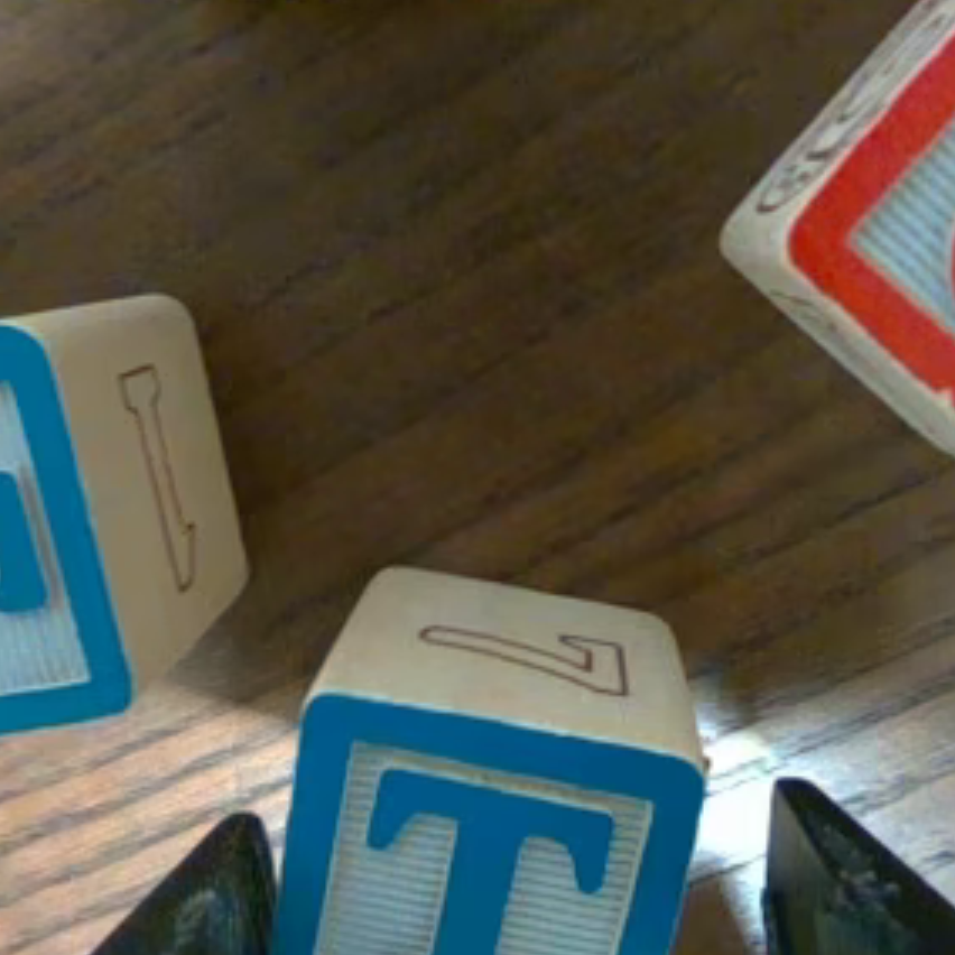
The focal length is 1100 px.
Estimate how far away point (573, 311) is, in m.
0.101
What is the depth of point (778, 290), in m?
0.088
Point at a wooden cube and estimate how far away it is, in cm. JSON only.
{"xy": [495, 781], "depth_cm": 7.9}
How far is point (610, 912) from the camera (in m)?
0.080
